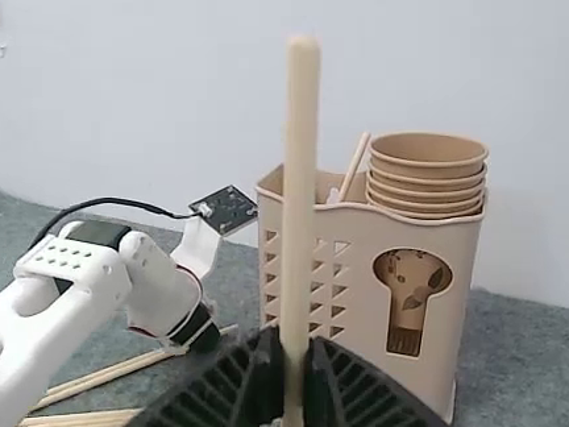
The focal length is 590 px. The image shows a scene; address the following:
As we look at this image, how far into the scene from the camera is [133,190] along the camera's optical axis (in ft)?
2.438

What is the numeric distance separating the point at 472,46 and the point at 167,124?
0.343 metres

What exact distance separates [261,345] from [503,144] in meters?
0.477

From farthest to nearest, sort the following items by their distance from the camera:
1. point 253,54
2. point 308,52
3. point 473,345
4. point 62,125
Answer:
point 62,125, point 253,54, point 473,345, point 308,52

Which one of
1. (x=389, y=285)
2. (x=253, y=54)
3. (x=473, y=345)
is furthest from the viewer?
(x=253, y=54)

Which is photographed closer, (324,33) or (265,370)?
(265,370)

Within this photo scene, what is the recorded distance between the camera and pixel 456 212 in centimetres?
36.1

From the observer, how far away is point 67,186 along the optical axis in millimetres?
782

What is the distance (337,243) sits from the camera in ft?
1.280

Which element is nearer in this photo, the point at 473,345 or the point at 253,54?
the point at 473,345

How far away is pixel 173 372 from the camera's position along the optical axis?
46.5 cm

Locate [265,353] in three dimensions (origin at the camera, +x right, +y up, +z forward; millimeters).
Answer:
(-4, -28, 117)

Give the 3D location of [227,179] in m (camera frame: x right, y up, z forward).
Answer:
(-0.065, 0.038, 0.682)

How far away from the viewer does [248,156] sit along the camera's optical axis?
659 millimetres

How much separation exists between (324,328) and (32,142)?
0.523 meters

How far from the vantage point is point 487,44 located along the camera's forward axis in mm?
511

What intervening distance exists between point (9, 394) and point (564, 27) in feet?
1.561

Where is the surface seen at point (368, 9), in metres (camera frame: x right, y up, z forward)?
(0.076, 0.185, 0.541)

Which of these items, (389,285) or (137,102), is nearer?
(389,285)

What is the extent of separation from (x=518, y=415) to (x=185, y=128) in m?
0.455

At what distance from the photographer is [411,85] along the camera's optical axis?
0.552 metres

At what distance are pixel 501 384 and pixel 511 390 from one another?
10 mm

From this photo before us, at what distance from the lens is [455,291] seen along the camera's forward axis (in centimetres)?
37.5
